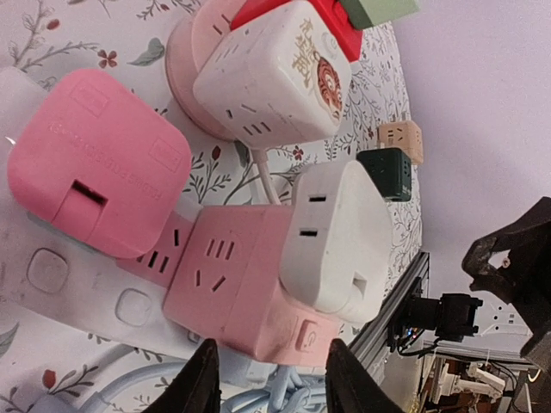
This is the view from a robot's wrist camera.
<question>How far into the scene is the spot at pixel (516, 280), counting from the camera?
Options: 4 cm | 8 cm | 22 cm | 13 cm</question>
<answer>13 cm</answer>
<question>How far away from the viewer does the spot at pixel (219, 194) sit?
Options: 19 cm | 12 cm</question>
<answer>19 cm</answer>
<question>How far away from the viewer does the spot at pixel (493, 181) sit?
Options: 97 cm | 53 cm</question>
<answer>53 cm</answer>
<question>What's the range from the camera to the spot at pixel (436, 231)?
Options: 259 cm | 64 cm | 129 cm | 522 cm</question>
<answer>64 cm</answer>
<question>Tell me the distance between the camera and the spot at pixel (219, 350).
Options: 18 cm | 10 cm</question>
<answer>10 cm</answer>
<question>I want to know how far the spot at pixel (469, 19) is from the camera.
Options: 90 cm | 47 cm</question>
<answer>47 cm</answer>
